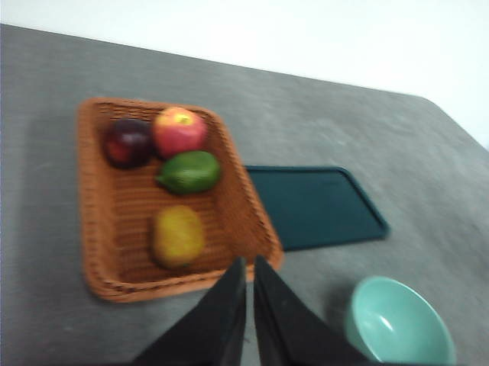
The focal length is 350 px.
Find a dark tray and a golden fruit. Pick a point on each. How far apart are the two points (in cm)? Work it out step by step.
Dark tray: pixel (315, 206), depth ≈ 55.3 cm
Golden fruit: pixel (176, 236), depth ≈ 35.9 cm
Difference across the image ≈ 18.0 cm
Depth difference = 55.3 - 35.9 = 19.4 cm
Total distance = √(difference across the image² + depth difference²) = √(18.0² + 19.4²) = 26.5 cm
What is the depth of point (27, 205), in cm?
38.6
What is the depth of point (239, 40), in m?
0.794
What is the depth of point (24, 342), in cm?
29.4
